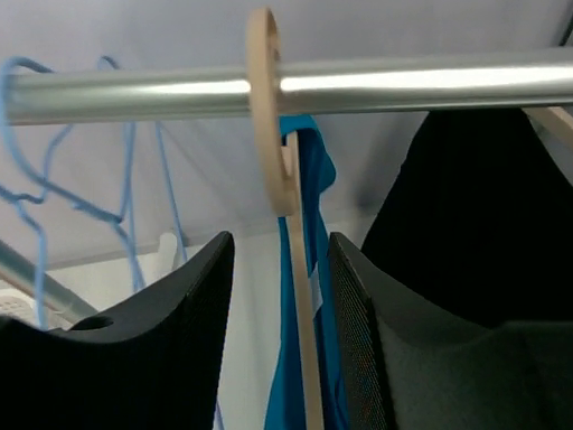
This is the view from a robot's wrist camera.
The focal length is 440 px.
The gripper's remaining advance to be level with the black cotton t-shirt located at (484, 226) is 125 mm.
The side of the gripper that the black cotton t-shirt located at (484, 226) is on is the right.
